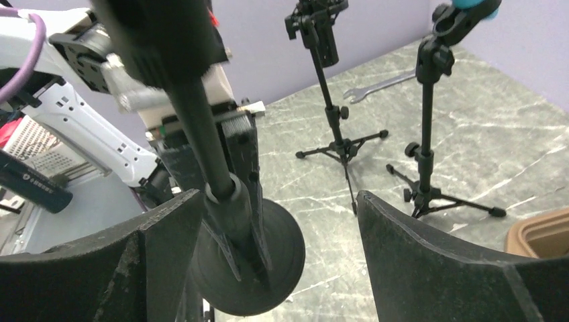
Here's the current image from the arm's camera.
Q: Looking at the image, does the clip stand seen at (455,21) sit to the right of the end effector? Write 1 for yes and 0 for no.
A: 1
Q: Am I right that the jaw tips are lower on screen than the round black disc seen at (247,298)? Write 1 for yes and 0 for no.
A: 0.
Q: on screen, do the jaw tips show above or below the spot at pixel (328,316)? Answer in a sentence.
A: The jaw tips appear above the spot at pixel (328,316) in the 2D image.
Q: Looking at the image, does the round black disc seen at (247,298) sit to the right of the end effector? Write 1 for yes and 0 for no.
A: 0
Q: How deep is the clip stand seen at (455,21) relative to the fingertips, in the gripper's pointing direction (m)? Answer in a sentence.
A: Counting only the direction the gripper points, the clip stand seen at (455,21) is ahead of the jaw tips by 0.165 m.
